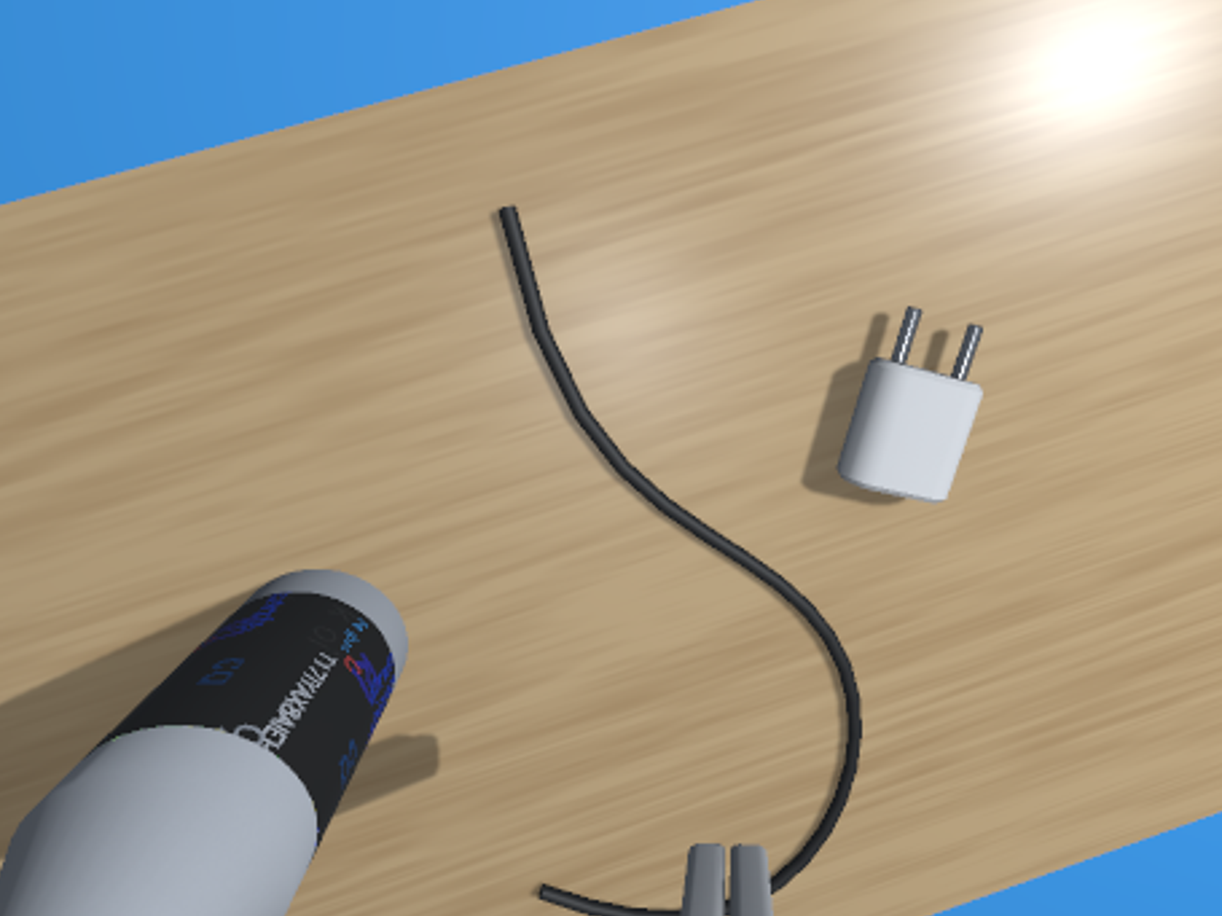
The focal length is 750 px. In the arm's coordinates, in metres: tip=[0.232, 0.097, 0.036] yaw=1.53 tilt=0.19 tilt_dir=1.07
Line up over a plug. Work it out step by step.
Plug: at (911, 420)
Spot straight below the gripper: (676, 615)
Gap right in the picture ≈ 0.063 m
Gap up in the picture ≈ 0.064 m
Picture right, in the arm's axes = (cos(yaw), sin(yaw)) = (cos(1.53), sin(1.53)) = (0.041, 0.999)
Picture up, in the arm's axes = (-sin(yaw), cos(yaw)) = (-0.999, 0.041)
Move = gap right × picture right + gap up × picture up = 0.063 × (0.041, 0.999) + 0.064 × (-0.999, 0.041) = (-0.061, 0.066) m
Target = tip + move = (0.232, 0.097) + (-0.061, 0.066) = (0.171, 0.163) m
Length of the move = √((-0.061)² + 0.066²) = 0.090 m
Already lined up (within 0.02 m)? 0.090 ≥ 0.02, so no
